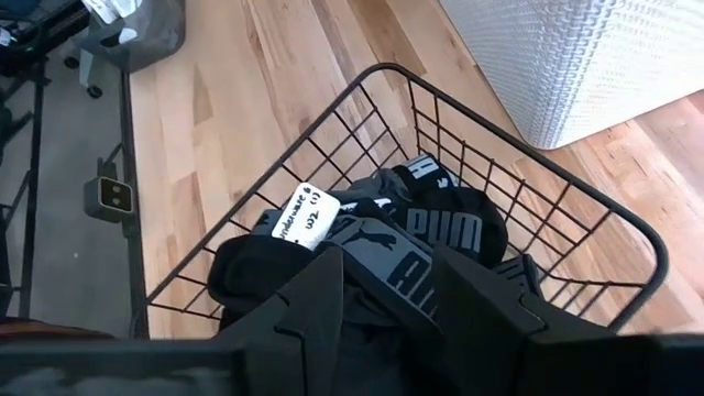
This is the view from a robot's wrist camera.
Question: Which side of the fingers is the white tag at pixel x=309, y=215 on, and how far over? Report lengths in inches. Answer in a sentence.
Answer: The sideways correction needed to align the end effector with the white tag at pixel x=309, y=215 is 1.9 in left.

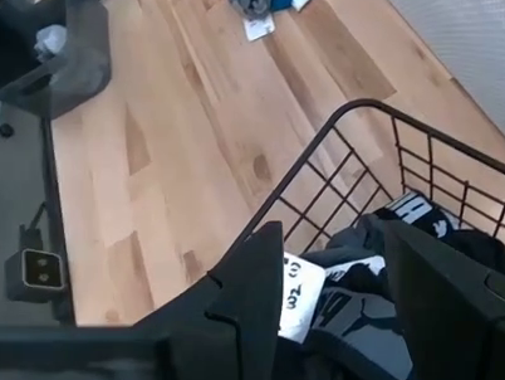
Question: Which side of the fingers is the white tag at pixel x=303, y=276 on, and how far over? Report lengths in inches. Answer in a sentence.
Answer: The sideways correction needed to align the end effector with the white tag at pixel x=303, y=276 is 0.4 in left.

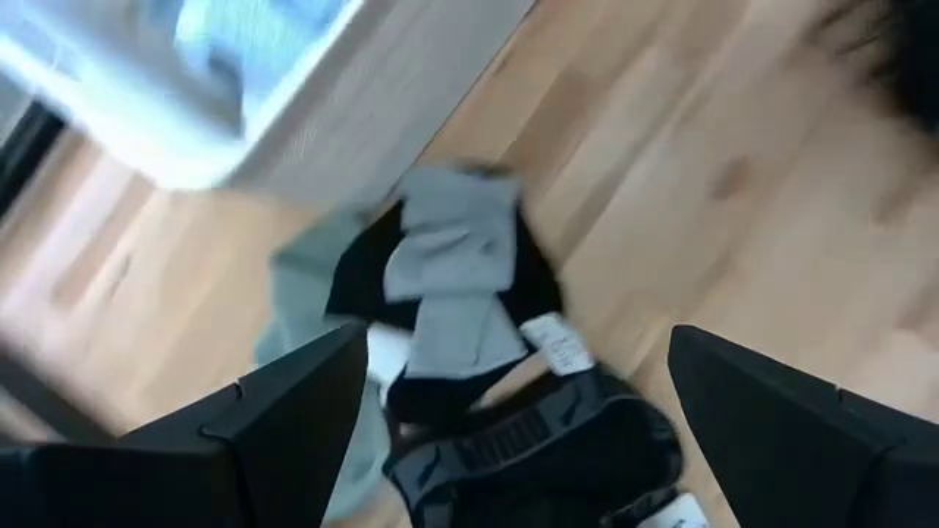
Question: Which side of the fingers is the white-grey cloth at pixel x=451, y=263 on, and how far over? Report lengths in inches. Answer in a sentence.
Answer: The sideways correction needed to align the end effector with the white-grey cloth at pixel x=451, y=263 is 1.0 in left.

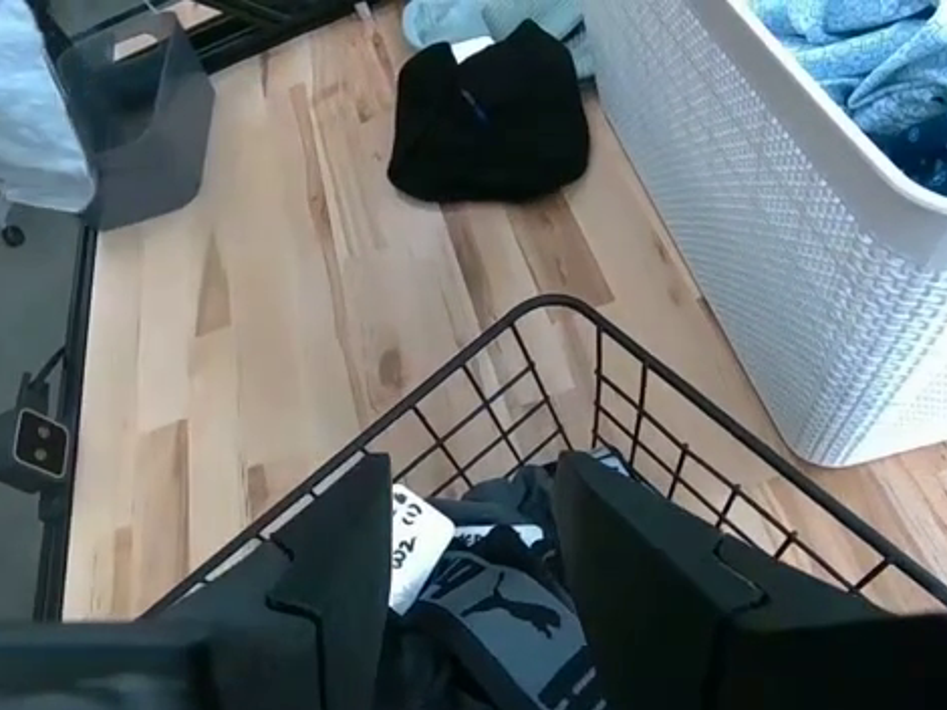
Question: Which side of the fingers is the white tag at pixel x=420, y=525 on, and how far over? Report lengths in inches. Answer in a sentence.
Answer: The sideways correction needed to align the end effector with the white tag at pixel x=420, y=525 is 0.5 in left.

